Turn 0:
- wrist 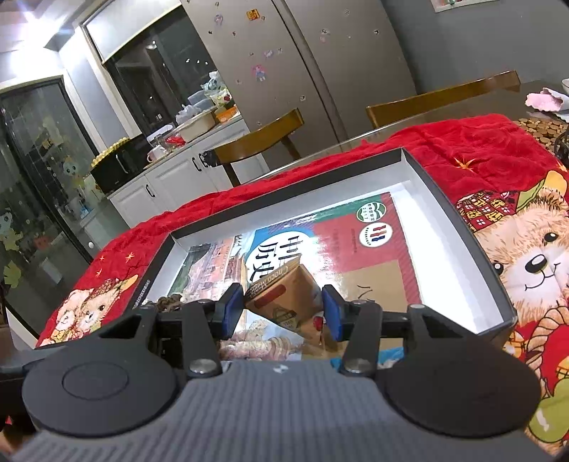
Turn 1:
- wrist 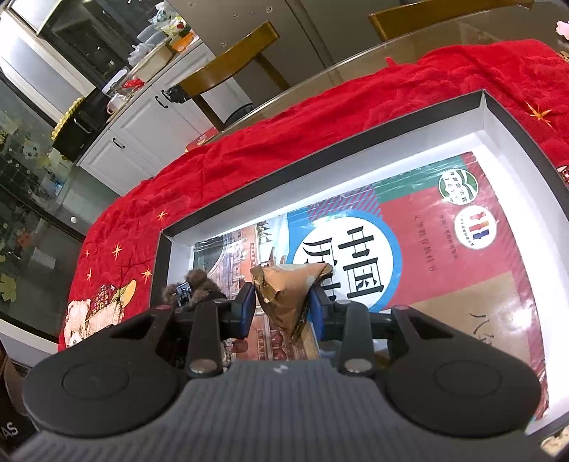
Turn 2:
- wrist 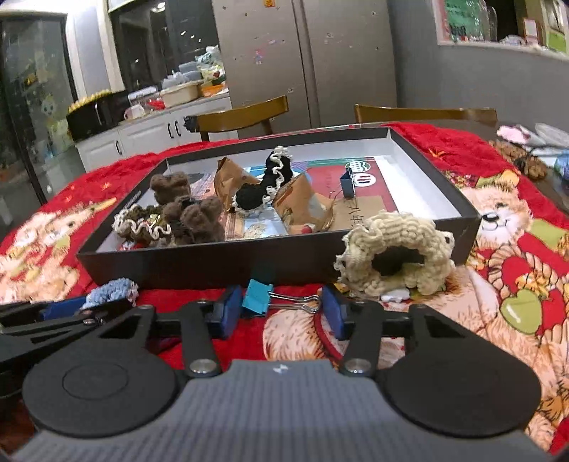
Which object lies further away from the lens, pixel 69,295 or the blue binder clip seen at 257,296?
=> pixel 69,295
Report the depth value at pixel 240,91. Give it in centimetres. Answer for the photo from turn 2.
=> 124.7 centimeters
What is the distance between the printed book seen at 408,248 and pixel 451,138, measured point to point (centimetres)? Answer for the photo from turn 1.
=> 9.6 centimeters
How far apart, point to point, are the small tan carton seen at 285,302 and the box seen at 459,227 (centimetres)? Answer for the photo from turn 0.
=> 12.7 centimeters
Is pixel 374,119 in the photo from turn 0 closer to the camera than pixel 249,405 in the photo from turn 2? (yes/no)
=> no
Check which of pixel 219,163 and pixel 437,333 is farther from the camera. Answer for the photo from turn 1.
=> pixel 219,163
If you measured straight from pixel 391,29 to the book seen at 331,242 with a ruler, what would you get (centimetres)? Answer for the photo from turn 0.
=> 137.5 centimeters
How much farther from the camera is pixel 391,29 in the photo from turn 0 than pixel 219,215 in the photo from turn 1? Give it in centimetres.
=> 75.7 centimeters
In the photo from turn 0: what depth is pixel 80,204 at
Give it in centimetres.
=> 193.5 centimeters
